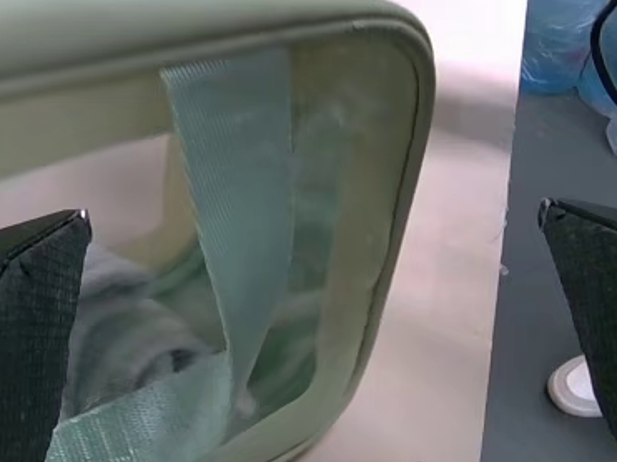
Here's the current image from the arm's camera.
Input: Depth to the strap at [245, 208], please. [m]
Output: Approximately 0.140 m
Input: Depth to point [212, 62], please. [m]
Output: Approximately 0.116 m
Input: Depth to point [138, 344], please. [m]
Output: Approximately 0.224 m
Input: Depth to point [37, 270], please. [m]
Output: Approximately 0.082 m
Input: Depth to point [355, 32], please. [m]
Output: Approximately 0.133 m
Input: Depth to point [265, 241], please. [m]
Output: Approximately 0.149 m
